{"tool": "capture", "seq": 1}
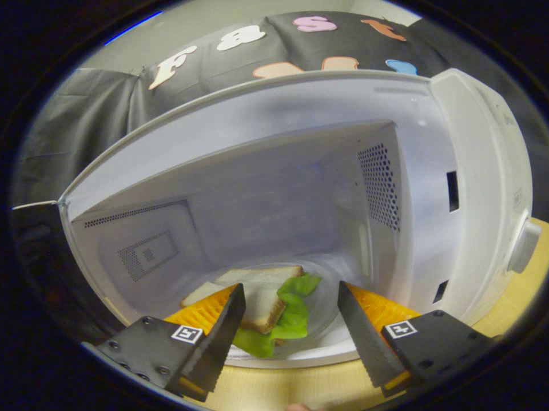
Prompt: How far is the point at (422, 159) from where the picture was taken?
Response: Roughly 2.4 inches

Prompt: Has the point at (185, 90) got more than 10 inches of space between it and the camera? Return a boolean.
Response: True

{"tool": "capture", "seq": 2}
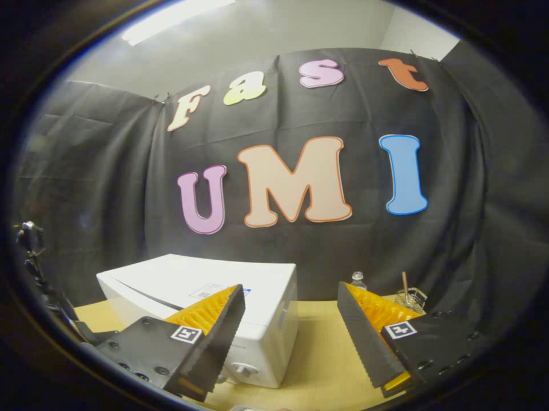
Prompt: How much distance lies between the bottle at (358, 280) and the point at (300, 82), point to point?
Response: Roughly 32.7 inches

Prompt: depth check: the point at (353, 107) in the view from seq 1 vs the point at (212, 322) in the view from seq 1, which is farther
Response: The point at (212, 322) in the view from seq 1

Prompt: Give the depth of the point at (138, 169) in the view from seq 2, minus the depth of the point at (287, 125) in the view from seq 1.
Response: 29.1 inches

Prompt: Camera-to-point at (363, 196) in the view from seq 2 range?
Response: Roughly 19.9 inches

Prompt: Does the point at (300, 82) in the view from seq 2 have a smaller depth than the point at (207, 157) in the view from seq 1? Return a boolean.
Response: False

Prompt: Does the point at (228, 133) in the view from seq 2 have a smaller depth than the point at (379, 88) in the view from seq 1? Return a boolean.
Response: False

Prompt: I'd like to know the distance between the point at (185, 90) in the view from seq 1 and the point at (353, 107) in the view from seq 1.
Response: Roughly 29.6 inches

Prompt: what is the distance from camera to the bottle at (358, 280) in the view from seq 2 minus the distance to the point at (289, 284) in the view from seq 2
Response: Roughly 3.4 inches

